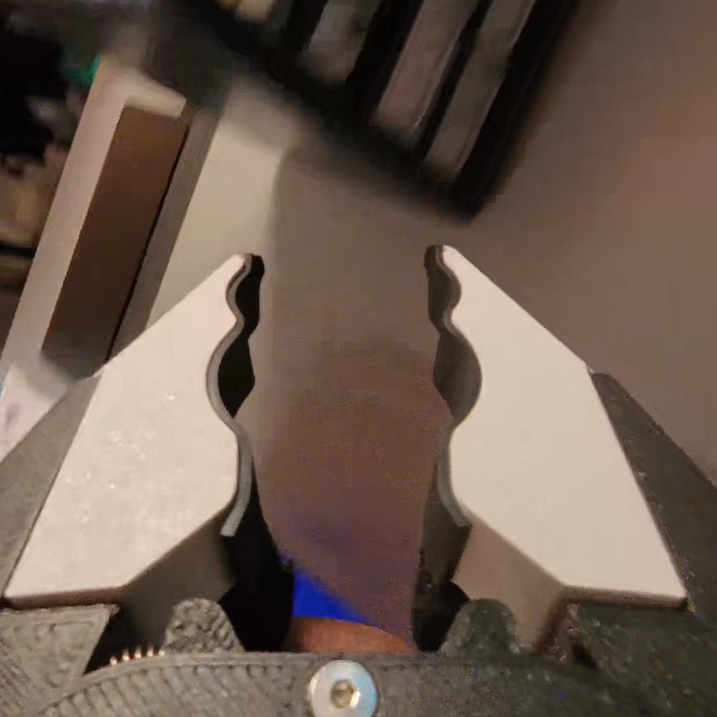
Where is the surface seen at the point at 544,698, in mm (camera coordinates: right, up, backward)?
(16, -30, -53)

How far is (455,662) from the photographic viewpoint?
5.5cm

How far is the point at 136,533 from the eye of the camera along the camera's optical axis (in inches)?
2.75

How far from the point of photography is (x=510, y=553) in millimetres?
69

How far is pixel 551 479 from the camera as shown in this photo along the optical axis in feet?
0.256

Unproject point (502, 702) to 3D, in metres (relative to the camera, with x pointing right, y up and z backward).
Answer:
(0.013, -0.030, -0.053)

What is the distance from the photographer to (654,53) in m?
0.259

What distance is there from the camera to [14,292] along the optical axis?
5.799 feet

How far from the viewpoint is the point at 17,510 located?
7.2cm

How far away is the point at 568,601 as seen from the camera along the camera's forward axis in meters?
0.065

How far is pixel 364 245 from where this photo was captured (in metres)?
0.337
